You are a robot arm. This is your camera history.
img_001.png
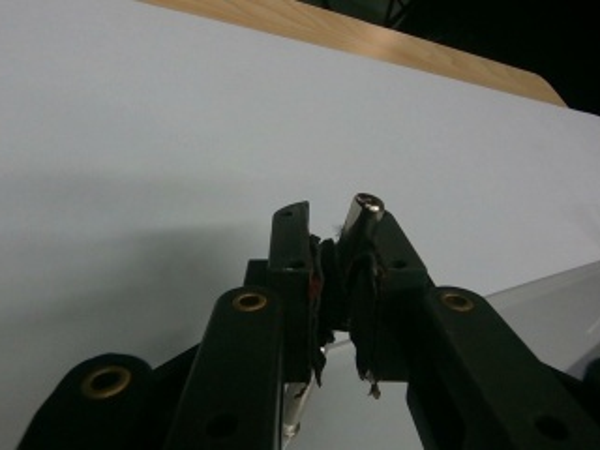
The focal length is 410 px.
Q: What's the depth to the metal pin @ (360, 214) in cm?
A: Somewhere near 8.6 centimeters.
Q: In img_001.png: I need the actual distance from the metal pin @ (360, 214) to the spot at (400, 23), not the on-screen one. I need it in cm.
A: About 152.3 centimeters apart.
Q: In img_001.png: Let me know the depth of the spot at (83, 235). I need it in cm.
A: The depth is 11.5 centimeters.
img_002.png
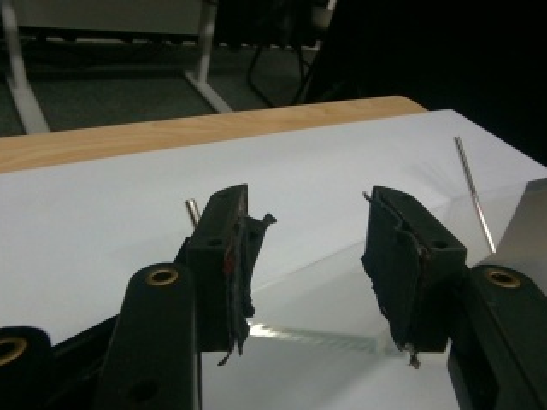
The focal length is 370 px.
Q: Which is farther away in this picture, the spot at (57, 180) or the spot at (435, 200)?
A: Looks like the spot at (435, 200).
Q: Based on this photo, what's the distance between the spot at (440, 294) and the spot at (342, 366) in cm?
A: roughly 16.1 centimeters
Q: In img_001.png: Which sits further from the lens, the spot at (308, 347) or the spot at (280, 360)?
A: The farther one is the spot at (308, 347).
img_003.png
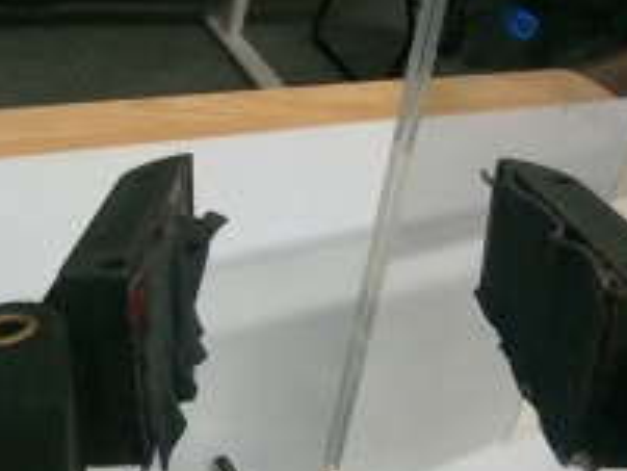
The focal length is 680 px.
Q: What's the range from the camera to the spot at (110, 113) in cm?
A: 42.1 centimeters from the camera.
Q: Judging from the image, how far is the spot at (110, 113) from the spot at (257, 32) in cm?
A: About 175.6 centimeters apart.
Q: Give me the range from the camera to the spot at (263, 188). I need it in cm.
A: The depth is 37.4 centimeters.
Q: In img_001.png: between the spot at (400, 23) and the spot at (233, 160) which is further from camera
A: The spot at (400, 23), I'd say.
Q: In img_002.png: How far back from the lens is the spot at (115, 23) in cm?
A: 153.8 centimeters.
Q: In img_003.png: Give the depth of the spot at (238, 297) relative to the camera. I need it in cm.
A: Somewhere near 30.7 centimeters.
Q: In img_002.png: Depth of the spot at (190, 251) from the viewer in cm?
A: The camera is 7.5 centimeters from the spot at (190, 251).
